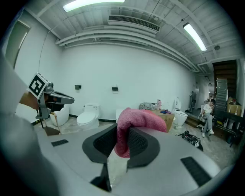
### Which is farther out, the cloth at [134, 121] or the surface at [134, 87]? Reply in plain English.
As for the cloth at [134, 121] and the surface at [134, 87], the farther away is the surface at [134, 87].

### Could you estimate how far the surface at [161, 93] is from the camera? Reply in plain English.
The surface at [161, 93] lies at roughly 180 centimeters from the camera.

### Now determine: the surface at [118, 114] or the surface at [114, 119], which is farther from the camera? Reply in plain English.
In terms of distance to the camera, between the surface at [118, 114] and the surface at [114, 119] the larger belongs to the surface at [114, 119].

